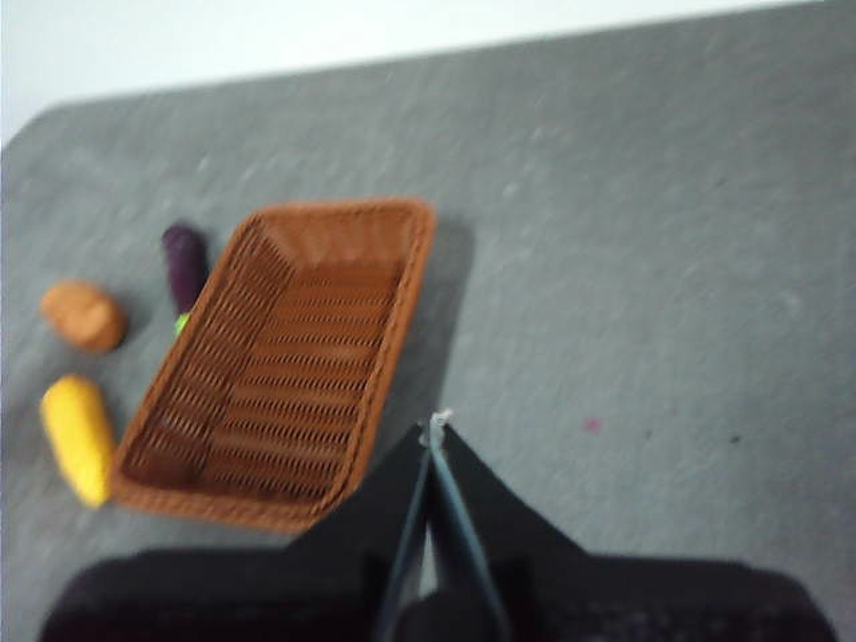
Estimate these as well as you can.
> Left or right of the gripper: the basket at (305,361)?
Left for the basket at (305,361).
> What is the forward (approach-axis) distance from the jaw tips to the basket at (305,361) (mm)?
346 mm from the fingertips.
